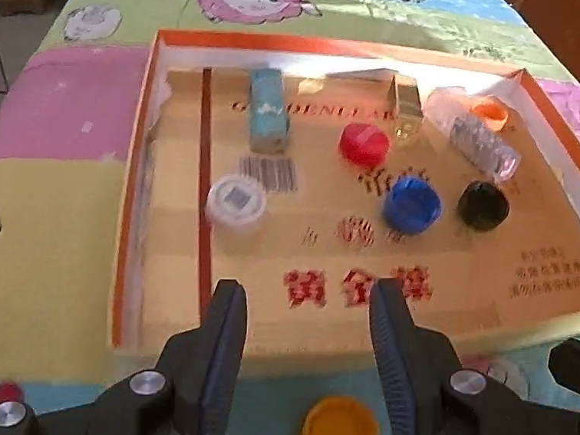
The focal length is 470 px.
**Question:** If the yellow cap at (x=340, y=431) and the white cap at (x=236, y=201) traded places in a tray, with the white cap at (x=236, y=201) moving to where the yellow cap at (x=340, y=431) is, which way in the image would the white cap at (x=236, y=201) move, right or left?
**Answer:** right

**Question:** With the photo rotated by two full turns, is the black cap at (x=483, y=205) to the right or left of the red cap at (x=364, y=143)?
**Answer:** right

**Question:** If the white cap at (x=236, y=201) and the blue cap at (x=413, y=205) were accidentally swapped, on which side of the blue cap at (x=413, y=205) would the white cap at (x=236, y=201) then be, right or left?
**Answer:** right

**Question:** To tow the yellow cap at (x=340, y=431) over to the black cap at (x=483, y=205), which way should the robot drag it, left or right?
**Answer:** right

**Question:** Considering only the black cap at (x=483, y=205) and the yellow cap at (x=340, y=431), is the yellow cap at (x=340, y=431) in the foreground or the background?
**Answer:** the foreground

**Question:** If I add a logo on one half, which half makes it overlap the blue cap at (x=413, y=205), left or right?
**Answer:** right

